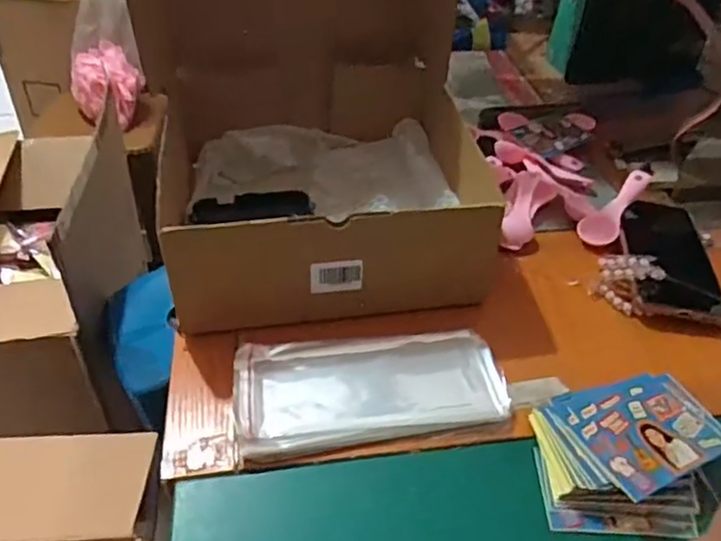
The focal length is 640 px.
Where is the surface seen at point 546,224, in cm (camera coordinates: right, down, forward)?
(18.1, -4.4, 62.0)

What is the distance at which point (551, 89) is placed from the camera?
0.874 metres

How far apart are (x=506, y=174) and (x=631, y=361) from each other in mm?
260

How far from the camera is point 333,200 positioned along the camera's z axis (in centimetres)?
63.7

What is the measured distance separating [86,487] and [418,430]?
1.427 feet

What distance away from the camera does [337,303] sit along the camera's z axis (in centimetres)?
54.2

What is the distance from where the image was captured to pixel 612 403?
0.435 metres

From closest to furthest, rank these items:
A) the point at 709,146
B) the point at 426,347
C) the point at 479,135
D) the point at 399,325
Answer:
the point at 426,347, the point at 399,325, the point at 709,146, the point at 479,135

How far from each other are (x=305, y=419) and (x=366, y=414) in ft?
0.142

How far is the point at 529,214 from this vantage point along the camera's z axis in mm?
615

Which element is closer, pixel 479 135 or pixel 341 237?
pixel 341 237

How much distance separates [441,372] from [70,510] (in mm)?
444

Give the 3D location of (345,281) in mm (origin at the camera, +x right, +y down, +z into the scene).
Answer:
(-12, 8, 487)

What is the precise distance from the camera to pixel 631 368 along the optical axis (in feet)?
1.666

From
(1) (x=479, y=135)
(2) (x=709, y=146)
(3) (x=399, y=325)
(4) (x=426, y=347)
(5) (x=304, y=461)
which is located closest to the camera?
(5) (x=304, y=461)

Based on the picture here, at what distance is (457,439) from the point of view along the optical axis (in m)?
0.444

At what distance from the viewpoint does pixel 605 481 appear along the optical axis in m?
0.391

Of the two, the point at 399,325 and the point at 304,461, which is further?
the point at 399,325

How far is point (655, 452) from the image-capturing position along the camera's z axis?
408mm

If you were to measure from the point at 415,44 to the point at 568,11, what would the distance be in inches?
13.25

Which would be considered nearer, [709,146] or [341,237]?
[341,237]

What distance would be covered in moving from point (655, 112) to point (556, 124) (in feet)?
0.356

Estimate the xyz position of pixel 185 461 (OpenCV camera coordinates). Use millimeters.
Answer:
(-118, 129, 428)
